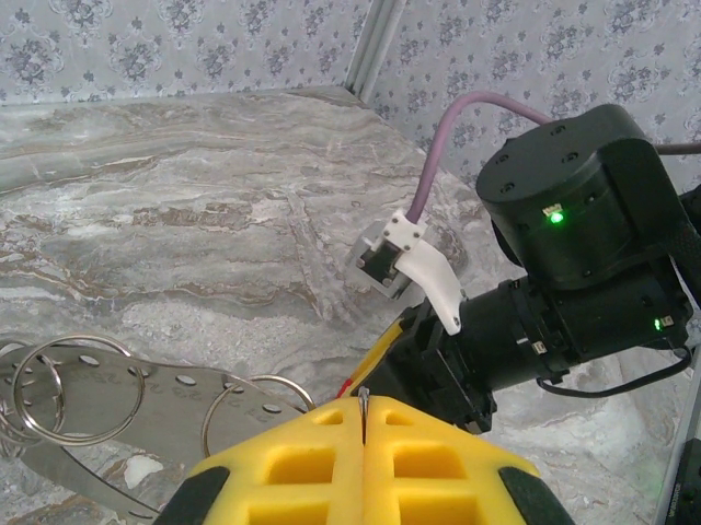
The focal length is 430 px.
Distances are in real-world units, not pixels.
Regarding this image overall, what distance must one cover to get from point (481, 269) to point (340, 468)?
1.680 feet

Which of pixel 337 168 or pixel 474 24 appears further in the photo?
pixel 474 24

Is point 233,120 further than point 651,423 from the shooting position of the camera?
Yes

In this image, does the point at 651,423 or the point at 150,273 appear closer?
the point at 150,273

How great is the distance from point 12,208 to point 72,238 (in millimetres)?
59

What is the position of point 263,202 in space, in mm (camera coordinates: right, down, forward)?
(-105, -69, 491)

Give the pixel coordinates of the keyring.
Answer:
[131,404]

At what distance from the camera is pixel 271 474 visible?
6.8 cm

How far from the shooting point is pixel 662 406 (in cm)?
48.7

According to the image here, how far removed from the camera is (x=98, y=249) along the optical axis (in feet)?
1.22

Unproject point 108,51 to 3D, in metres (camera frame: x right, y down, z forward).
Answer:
(-0.300, -0.257, 0.516)

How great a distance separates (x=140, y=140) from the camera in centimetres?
49.3

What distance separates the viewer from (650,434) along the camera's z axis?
1.467ft

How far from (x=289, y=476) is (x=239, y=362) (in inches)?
11.30

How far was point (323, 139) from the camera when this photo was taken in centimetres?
64.0

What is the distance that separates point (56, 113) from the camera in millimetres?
475

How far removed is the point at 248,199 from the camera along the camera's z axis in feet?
1.59

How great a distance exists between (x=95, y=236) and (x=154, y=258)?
54mm
